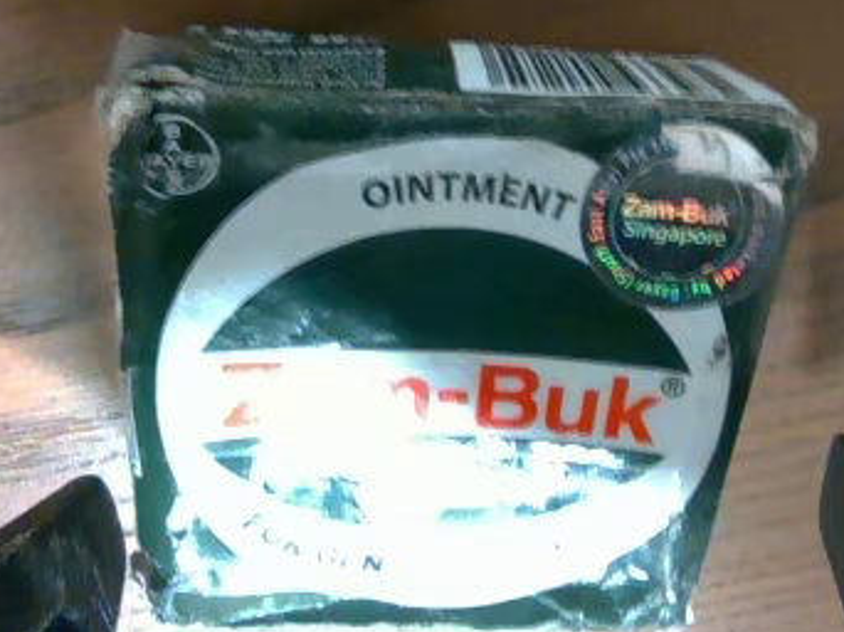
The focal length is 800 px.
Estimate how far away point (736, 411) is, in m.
0.082
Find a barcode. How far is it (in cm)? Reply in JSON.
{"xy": [566, 67], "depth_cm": 8.0}
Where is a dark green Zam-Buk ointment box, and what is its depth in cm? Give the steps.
Position in the image: (452, 351)
Opposite edges: (119, 326), (763, 332)
Apparent span = sqrt((763 - 119)**2 + (332 - 326)**2) = 644 px
Actual span ~ 6.3 cm
Distance = focal length * actual span / apparent span = 800 * 6.3 / 644 = 7.8 cm
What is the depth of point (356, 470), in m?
0.081
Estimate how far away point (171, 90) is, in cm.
6.9
